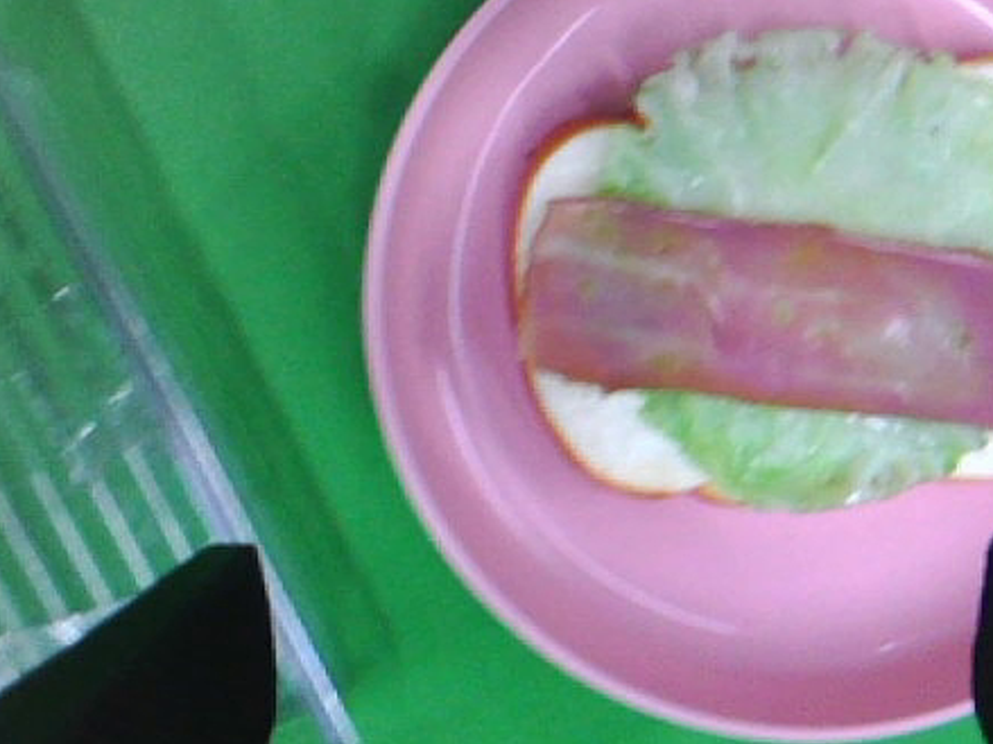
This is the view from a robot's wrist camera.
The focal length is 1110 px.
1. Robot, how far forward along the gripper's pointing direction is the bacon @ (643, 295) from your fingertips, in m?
Projected onto the approach axis, the distance from the fingertips to the bacon @ (643, 295) comes to 0.139m.
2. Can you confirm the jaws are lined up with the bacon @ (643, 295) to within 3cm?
yes
